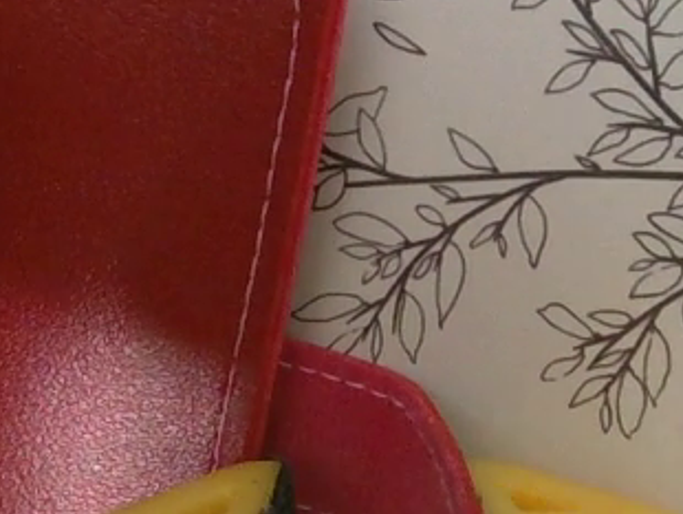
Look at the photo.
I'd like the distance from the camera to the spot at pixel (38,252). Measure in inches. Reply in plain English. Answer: From where the picture was taken, the spot at pixel (38,252) is about 3.6 in away.
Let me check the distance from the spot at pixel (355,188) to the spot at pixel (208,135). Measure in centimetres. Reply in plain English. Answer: As the crow flies, the spot at pixel (355,188) to the spot at pixel (208,135) is 1.7 cm.
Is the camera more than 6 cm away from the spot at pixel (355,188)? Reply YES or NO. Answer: YES.
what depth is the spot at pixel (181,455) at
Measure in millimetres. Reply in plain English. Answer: The spot at pixel (181,455) is at a depth of 93 mm.
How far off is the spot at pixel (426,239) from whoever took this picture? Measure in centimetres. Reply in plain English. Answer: The spot at pixel (426,239) sits 8.8 cm from the camera.
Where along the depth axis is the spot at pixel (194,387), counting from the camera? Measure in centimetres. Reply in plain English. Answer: The depth of the spot at pixel (194,387) is 9.0 cm.
